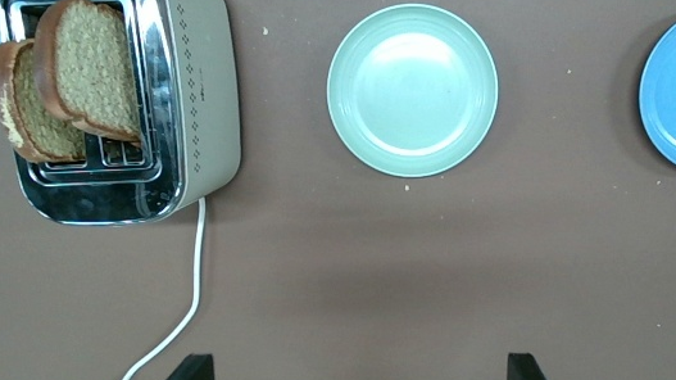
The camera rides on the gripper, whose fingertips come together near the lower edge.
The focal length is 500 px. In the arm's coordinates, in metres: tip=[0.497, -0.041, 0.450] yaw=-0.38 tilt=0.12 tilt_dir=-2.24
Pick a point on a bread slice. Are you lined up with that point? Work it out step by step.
Bread slice: pixel (40, 138)
Going straight down, the gripper lands at: (398, 152)
Error right in the image ≈ -0.292 m
Error up in the image ≈ 0.048 m
Image right, in the arm's axes = (cos(yaw), sin(yaw)) = (cos(-0.38), sin(-0.38)) = (0.929, -0.371)
Image up, in the arm's axes = (-sin(yaw), cos(yaw)) = (0.371, 0.929)
Move = error right × image right + error up × image up = -0.292 × (0.929, -0.371) + 0.048 × (0.371, 0.929) = (-0.253, 0.153) m
Target = tip + move = (0.497, -0.041) + (-0.253, 0.153) = (0.244, 0.112) m
Distance to move = √((-0.253)² + 0.153²) = 0.296 m
Lined up (within 0.02 m)? 0.296 ≥ 0.02, so no
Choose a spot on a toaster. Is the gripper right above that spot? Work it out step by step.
Toaster: pixel (186, 157)
Going straight down, the gripper lands at: (398, 152)
Error right in the image ≈ -0.188 m
Error up in the image ≈ 0.023 m
Image right, in the arm's axes = (cos(yaw), sin(yaw)) = (cos(-0.38), sin(-0.38)) = (0.929, -0.371)
Image up, in the arm's axes = (-sin(yaw), cos(yaw)) = (0.371, 0.929)
Move = error right × image right + error up × image up = -0.188 × (0.929, -0.371) + 0.023 × (0.371, 0.929) = (-0.166, 0.091) m
Target = tip + move = (0.497, -0.041) + (-0.166, 0.091) = (0.331, 0.050) m
Distance to move = √((-0.166)² + 0.091²) = 0.189 m
Lined up (within 0.02 m)? 0.189 ≥ 0.02, so no
